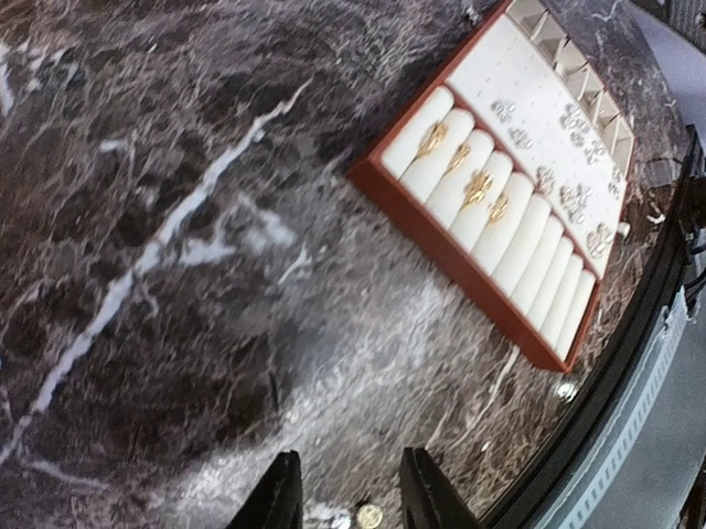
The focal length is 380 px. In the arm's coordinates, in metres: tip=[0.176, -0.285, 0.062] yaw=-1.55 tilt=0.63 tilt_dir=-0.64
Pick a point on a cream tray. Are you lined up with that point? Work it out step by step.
Cream tray: at (501, 168)
Going straight down, the gripper lands at: (296, 412)
Offset right in the image ~ 0.092 m
Offset up in the image ~ 0.103 m
Image right, in the arm's axes = (cos(yaw), sin(yaw)) = (cos(-1.55), sin(-1.55)) = (0.021, -1.000)
Image up, in the arm's axes = (-sin(yaw), cos(yaw)) = (1.000, 0.021)
Move = offset right * image right + offset up * image up = 0.092 * (0.021, -1.000) + 0.103 * (1.000, 0.021) = (0.105, -0.090) m
New position = tip + move = (0.176, -0.285) + (0.105, -0.090) = (0.281, -0.375) m
Length of the move = sqrt(0.105**2 + (-0.090)**2) = 0.138 m
Lined up (within 0.02 m)? 0.138 >= 0.02, so no
